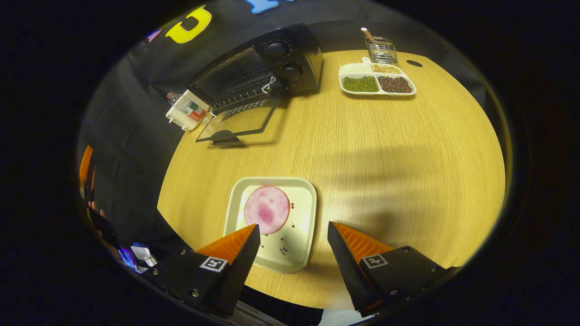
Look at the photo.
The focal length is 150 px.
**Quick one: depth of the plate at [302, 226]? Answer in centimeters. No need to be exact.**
17 centimeters

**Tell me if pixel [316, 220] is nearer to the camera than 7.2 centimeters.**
no

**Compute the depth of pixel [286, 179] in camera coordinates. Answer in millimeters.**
197 millimeters

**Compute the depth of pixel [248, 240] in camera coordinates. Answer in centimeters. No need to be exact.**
11 centimeters

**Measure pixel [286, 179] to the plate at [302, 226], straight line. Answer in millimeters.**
74 millimeters

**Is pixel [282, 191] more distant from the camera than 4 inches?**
yes

